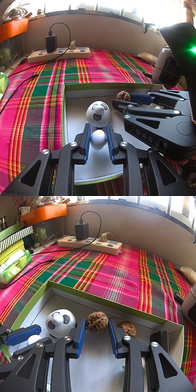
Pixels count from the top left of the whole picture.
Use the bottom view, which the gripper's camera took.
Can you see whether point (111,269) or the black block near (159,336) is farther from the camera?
Point (111,269)
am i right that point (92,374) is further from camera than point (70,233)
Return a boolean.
False
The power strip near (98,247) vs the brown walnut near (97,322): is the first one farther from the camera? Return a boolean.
True
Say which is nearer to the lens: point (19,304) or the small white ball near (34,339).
The small white ball near (34,339)
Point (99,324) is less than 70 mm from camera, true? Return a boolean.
False
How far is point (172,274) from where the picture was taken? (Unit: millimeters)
249 mm
